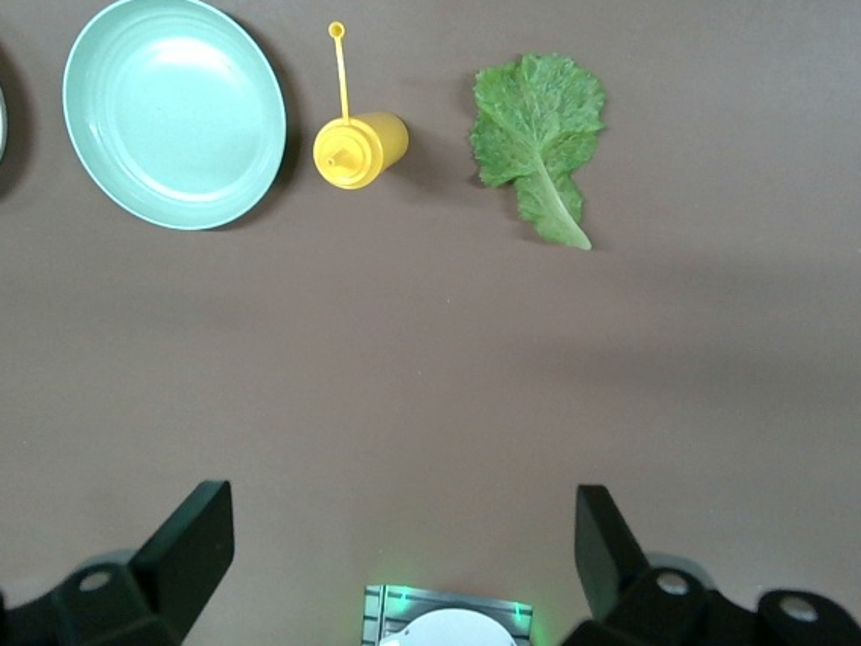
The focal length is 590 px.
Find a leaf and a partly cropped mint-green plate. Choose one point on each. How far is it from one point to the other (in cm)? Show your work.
Leaf: at (537, 127), depth ≈ 49.5 cm
Partly cropped mint-green plate: at (170, 94), depth ≈ 52.1 cm
Difference across the image ≈ 32.7 cm
Depth difference = 52.1 − 49.5 = 2.6 cm
Straight-line distance = √(difference across the image² + depth difference²) = √(32.7² + 2.6²) = 32.8 cm
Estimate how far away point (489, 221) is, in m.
0.54
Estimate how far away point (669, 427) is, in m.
0.59
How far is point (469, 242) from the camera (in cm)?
55.0
